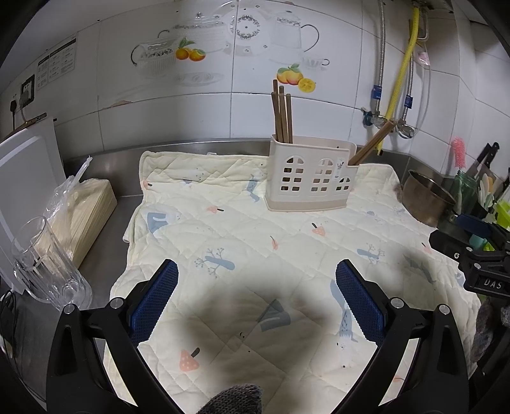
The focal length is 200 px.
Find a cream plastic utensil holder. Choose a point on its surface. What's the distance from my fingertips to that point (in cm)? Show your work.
Where the fingertips would meet: pixel (256, 257), depth ≈ 13.1 cm
Cream plastic utensil holder: pixel (310, 175), depth ≈ 36.1 cm
Forward = object depth - fingertip depth = 36.1 - 13.1 = 23.0 cm
Right of the fingertips ≈ 10.2 cm
Down from the fingertips ≈ -9.2 cm
Total distance = sqrt(forward^2 + right^2 + down^2) = sqrt(23.0^2 + 10.2^2 + (-9.2)^2) = 26.8 cm
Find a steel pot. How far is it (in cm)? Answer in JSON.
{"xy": [424, 197], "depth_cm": 36.6}
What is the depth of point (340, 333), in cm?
18.9
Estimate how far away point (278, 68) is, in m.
0.362
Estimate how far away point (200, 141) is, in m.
0.406
